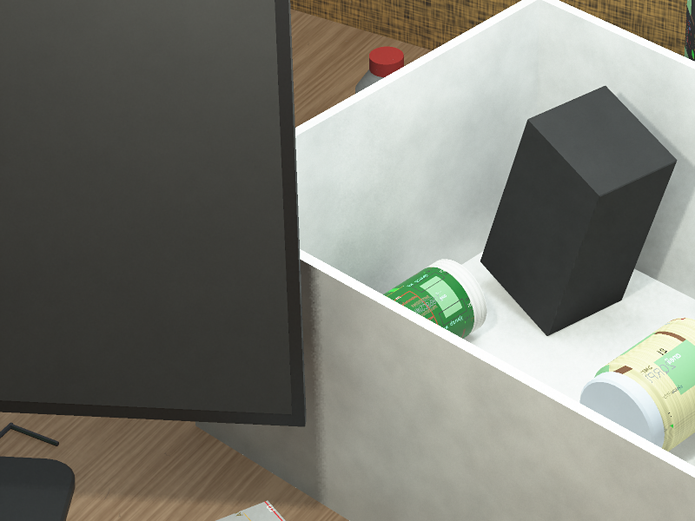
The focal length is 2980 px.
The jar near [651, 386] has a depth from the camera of 2.23 metres.
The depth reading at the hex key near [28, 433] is 2.32 metres.
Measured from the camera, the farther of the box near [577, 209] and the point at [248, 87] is the box near [577, 209].
